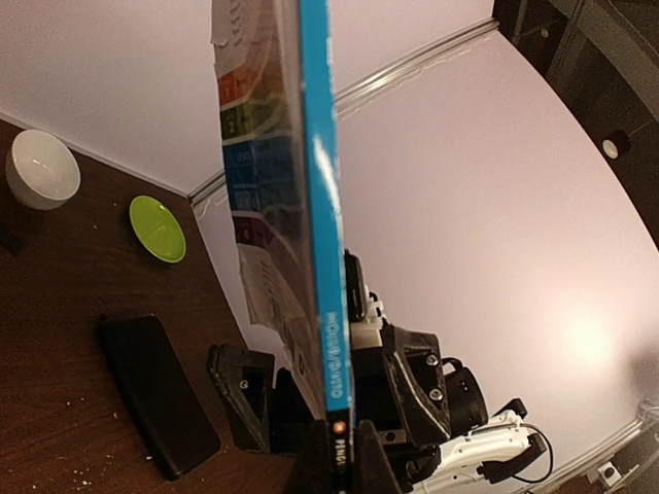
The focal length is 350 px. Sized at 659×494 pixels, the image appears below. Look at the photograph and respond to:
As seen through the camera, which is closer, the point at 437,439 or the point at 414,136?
the point at 437,439

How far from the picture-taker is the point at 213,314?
2.206ft

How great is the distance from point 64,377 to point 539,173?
90.7 centimetres

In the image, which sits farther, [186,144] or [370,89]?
[370,89]

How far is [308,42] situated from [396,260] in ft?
2.290

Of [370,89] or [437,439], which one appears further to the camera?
[370,89]

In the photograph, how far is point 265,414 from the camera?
0.645ft

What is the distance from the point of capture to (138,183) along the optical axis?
25.00 inches

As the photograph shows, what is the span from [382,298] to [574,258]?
43.2cm

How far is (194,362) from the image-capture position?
1.750 ft

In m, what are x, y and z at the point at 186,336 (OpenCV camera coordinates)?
(-0.264, 0.137, 0.557)

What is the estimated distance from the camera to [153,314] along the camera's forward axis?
506 mm

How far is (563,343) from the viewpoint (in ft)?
2.012

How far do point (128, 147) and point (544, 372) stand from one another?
974mm

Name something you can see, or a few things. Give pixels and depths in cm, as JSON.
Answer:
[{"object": "green plate", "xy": [159, 227], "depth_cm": 62.6}]

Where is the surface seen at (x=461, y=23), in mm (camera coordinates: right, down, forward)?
(316, -600, 711)

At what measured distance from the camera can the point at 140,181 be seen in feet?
2.115

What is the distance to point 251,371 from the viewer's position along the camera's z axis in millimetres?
203
